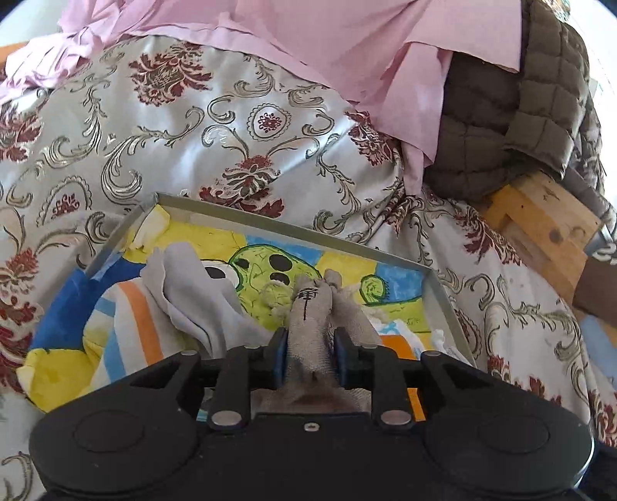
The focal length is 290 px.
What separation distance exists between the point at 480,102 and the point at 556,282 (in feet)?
1.300

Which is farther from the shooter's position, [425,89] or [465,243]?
[425,89]

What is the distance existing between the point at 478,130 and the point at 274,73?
0.420 m

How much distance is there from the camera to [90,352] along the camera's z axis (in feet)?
0.482

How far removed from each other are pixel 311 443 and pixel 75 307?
198 mm

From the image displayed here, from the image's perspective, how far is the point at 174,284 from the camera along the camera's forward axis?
0.144 metres

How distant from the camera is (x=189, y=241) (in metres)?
0.282

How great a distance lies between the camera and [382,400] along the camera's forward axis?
2.65 inches

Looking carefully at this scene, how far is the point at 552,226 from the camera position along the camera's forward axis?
0.387 metres

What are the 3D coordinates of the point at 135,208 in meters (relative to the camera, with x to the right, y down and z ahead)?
(-0.179, -0.058, 0.249)

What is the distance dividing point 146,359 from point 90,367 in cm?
7.5

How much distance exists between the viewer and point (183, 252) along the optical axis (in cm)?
16.2

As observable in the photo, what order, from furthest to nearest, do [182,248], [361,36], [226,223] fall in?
1. [361,36]
2. [226,223]
3. [182,248]

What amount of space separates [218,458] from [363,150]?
467mm

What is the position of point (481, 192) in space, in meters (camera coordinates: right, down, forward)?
(0.353, -0.154, 0.513)

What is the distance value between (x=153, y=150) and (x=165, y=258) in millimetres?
225

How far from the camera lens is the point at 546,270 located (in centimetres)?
37.9

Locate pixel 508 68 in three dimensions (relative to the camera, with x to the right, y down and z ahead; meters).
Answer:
(0.407, -0.413, 0.386)

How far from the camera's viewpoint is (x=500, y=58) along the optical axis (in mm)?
383

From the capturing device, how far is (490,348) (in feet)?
0.858

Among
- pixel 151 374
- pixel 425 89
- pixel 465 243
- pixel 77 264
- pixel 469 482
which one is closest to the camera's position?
pixel 469 482

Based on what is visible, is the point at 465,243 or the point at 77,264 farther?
the point at 465,243

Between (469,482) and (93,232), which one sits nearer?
(469,482)
